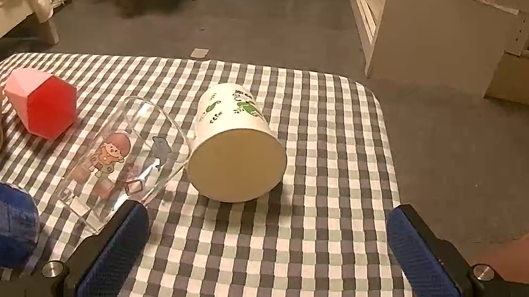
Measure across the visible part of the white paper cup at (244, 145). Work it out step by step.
True span ≈ 6.4 cm
Edge pixels: (194, 137), (285, 152)
Span in pixels = √((285 − 194)² + (152 − 137)²) = 92 px
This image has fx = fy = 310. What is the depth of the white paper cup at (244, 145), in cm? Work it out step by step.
Distance = focal length × true span ÷ span in pixels = 310 × 6.4 ÷ 92 = 21.6 cm
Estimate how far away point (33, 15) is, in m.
1.260
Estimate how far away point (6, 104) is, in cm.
30.3
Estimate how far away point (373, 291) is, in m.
0.186
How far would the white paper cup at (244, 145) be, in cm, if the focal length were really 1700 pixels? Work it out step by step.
Distance = focal length × true span ÷ span in pixels = 1700 × 6.4 ÷ 92 = 118.3 cm
